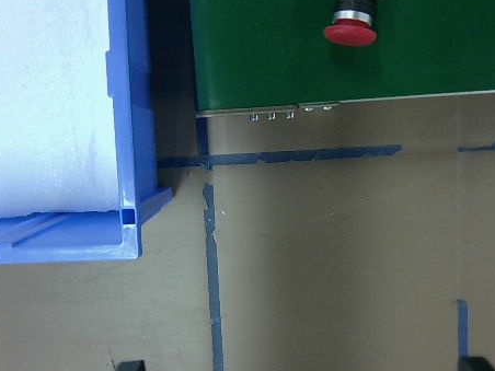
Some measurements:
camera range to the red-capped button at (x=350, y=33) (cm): 39
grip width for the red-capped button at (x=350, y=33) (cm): 2
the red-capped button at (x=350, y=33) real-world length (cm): 4
